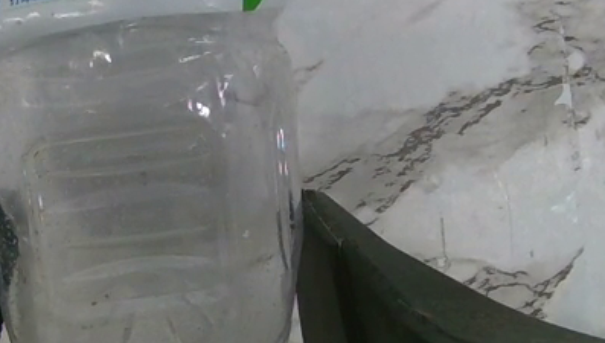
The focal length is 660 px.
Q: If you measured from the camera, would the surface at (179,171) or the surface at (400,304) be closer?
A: the surface at (400,304)
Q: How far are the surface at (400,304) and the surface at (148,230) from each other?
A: about 47 millimetres
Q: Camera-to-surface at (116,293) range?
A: about 116 millimetres
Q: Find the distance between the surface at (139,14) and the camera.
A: about 100 millimetres
